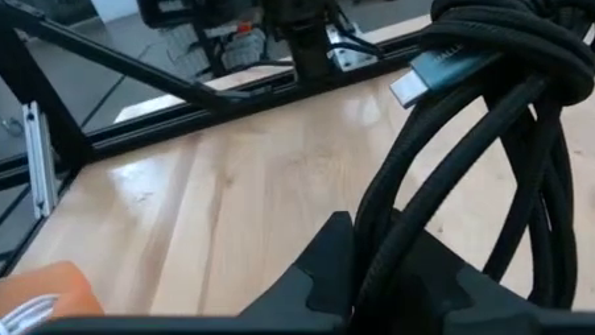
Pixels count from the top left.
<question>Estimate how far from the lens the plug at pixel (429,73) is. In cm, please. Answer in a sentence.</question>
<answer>The scene depth at the plug at pixel (429,73) is 8.4 cm.</answer>
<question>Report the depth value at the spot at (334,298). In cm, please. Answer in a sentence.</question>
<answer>Measured from the camera, the spot at (334,298) is 6.3 cm away.</answer>
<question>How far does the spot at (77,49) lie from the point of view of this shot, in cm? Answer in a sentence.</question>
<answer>The camera is separated from the spot at (77,49) by 51.1 cm.</answer>
